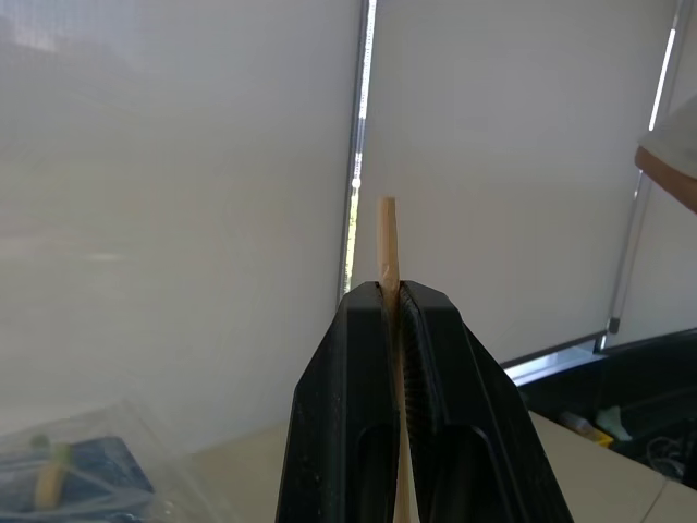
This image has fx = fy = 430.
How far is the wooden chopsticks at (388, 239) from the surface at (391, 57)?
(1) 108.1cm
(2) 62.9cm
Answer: (2) 62.9cm
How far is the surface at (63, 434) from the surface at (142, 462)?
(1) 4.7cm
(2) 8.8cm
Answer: (2) 8.8cm
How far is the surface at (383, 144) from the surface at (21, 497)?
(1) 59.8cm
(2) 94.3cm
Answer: (1) 59.8cm
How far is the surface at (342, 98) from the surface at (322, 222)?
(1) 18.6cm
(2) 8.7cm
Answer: (1) 18.6cm
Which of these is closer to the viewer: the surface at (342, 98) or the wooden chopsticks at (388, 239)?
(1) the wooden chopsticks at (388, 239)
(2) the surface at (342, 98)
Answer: (1) the wooden chopsticks at (388, 239)
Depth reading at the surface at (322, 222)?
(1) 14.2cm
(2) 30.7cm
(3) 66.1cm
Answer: (3) 66.1cm
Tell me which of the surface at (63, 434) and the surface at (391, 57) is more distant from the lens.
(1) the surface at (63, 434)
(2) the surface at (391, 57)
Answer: (2) the surface at (391, 57)
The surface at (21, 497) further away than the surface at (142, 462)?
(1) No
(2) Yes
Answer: (1) No
